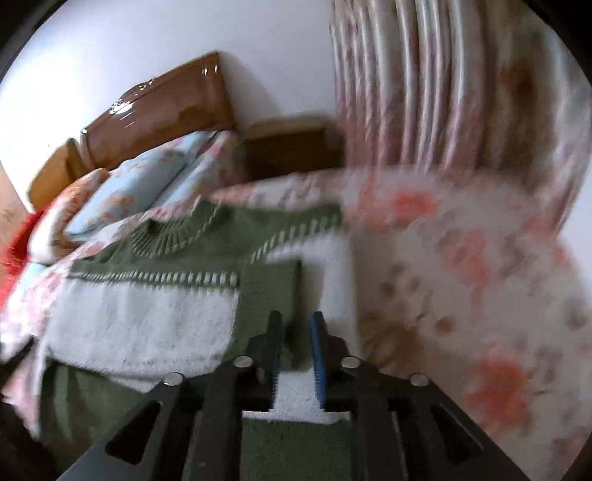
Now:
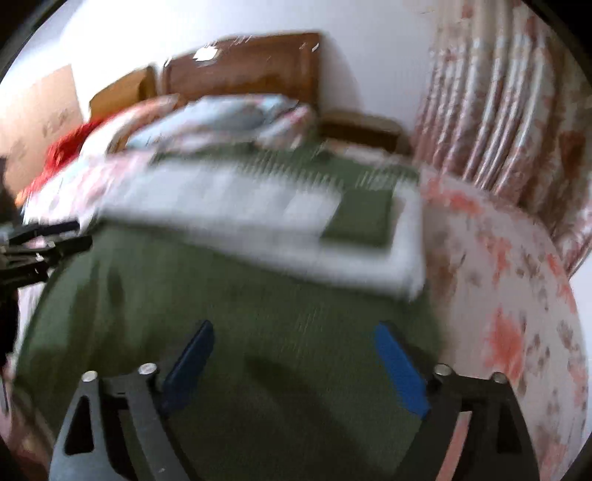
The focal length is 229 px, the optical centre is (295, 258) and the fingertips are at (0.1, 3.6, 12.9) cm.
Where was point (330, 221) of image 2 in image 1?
[234, 325]
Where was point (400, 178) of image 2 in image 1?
[310, 230]
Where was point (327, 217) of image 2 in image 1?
[229, 320]
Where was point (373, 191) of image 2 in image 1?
[277, 264]
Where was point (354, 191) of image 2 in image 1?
[255, 267]
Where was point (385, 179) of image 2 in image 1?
[291, 237]
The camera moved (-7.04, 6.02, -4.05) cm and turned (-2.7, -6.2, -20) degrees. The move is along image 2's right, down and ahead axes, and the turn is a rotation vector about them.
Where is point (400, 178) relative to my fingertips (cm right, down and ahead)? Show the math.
In image 1: (310, 230)
Lens distortion: too large to triangulate
Depth ≈ 21.2 cm
Right of the camera ≈ 11.1 cm
Down from the camera ≈ -8.5 cm
From the fingertips = (right, down, depth) - fingertips = (11.1, -8.5, 21.2) - (0.1, 3.6, 12.9) = (11.0, -12.1, 8.3) cm
Is that point where the fingertips would close? no
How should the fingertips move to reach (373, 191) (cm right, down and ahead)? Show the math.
In image 1: (277, 264)
Lens distortion: too large to triangulate
Depth ≈ 20.6 cm
Right of the camera ≈ 7.6 cm
Down from the camera ≈ -6.5 cm
From the fingertips = (right, down, depth) - fingertips = (7.6, -6.5, 20.6) - (0.1, 3.6, 12.9) = (7.5, -10.1, 7.7) cm
Is that point where the fingertips would close? no
